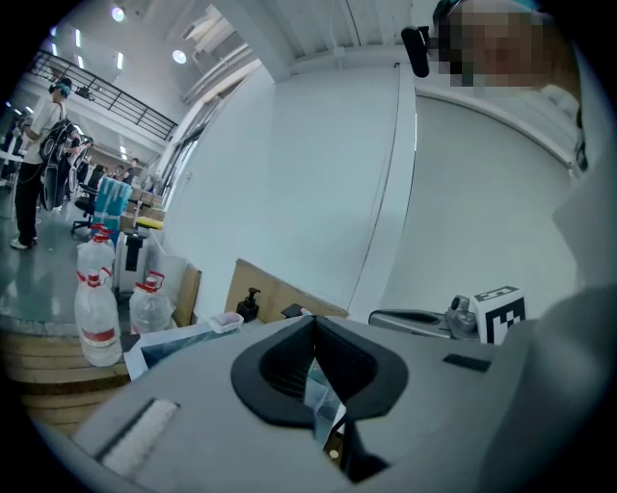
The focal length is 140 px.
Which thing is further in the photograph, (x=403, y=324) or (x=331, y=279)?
(x=331, y=279)

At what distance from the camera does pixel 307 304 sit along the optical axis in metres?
0.543

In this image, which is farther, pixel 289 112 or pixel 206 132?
pixel 206 132

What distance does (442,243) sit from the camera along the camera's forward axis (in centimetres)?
54.3

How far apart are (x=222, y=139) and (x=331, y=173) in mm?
1302

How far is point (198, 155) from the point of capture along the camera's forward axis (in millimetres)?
1286

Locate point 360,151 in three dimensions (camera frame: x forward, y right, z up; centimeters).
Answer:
(58.0, 23.1, 43.5)

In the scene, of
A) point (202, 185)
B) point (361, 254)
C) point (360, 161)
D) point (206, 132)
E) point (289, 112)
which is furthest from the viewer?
point (206, 132)

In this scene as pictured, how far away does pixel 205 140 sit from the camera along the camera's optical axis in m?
1.308

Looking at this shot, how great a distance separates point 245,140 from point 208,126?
1253mm

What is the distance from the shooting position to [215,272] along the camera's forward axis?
2.662 feet

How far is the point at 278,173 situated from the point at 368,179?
0.472 m

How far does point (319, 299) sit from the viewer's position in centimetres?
53.7

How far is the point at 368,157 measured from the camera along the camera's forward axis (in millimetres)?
562

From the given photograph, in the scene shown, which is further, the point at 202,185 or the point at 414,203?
the point at 202,185

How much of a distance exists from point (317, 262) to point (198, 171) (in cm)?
155.9

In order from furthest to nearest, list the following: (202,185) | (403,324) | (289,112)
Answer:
(202,185) → (289,112) → (403,324)

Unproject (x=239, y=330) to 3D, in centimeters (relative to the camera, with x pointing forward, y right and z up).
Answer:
(46.7, -26.2, -31.8)

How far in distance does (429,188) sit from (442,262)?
0.376 meters

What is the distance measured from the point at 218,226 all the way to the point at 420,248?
3.817 ft

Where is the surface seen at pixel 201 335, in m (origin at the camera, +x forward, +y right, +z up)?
(0.363, -0.353, -0.292)

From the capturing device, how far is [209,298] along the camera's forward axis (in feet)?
2.635

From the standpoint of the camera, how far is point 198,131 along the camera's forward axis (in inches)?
89.30
